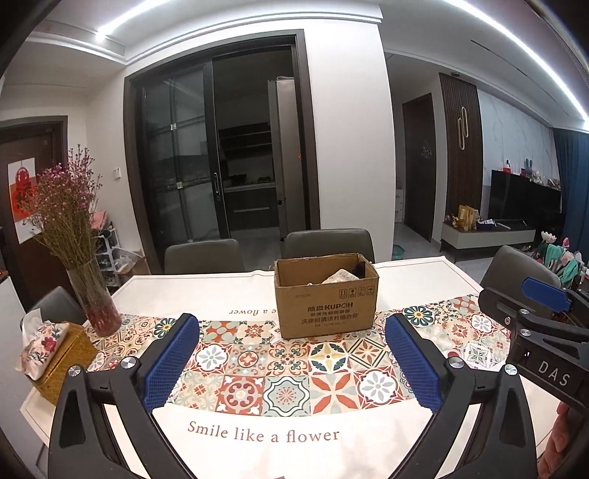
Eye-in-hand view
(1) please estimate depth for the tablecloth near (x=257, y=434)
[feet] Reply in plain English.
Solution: Maybe 1.0 feet.
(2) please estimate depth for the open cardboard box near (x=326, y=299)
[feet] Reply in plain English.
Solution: Maybe 1.6 feet.
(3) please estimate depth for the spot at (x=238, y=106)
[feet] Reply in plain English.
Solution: Maybe 10.0 feet.
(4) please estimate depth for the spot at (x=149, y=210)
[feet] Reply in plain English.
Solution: Maybe 5.6 feet.
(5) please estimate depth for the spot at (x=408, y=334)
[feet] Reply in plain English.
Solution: Maybe 0.3 feet.
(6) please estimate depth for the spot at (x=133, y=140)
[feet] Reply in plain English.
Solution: Maybe 4.6 feet.
